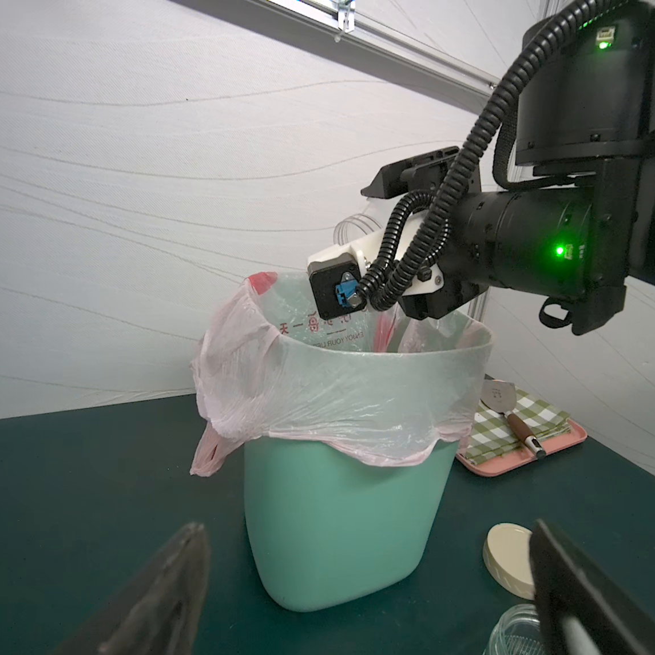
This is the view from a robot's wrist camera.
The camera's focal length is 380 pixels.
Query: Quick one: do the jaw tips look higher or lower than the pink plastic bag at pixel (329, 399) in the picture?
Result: In the picture, the jaw tips appear lower than the pink plastic bag at pixel (329, 399).
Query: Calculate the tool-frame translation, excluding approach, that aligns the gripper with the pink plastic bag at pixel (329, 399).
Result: Aligning the claw with the pink plastic bag at pixel (329, 399) in the gripper's frame takes 2.6 cm left and 7.1 cm down.
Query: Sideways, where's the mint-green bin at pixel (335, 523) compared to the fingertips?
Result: The lateral move that lines the hand up with the mint-green bin at pixel (335, 523) is 2.7 cm left.
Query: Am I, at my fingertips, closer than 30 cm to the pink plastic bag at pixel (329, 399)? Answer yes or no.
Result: yes
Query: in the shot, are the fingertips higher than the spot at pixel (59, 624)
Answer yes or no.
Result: Yes.
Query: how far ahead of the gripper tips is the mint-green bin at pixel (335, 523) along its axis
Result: The axial distance from the jaws to the mint-green bin at pixel (335, 523) is 15.3 cm.
